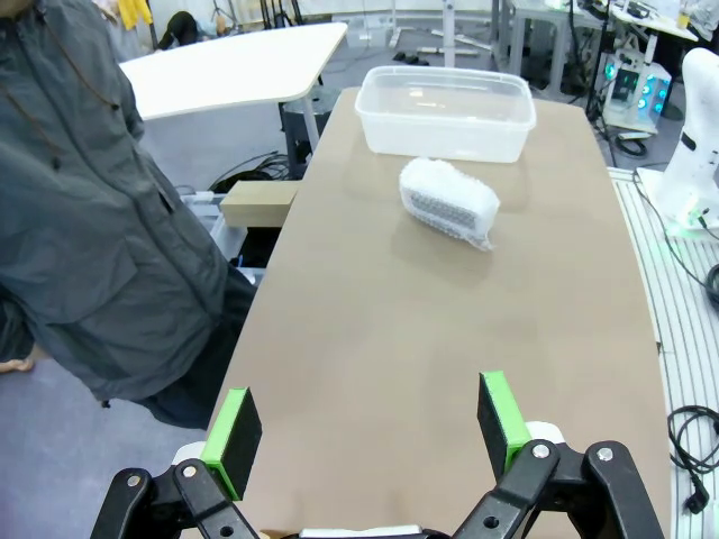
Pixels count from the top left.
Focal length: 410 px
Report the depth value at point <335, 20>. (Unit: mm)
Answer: 3407mm
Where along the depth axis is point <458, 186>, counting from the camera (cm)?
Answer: 57.6cm
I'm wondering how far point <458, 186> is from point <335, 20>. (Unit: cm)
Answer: 369.1cm
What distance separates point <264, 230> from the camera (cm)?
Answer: 181.6cm
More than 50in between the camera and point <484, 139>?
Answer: no
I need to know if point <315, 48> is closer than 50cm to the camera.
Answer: no
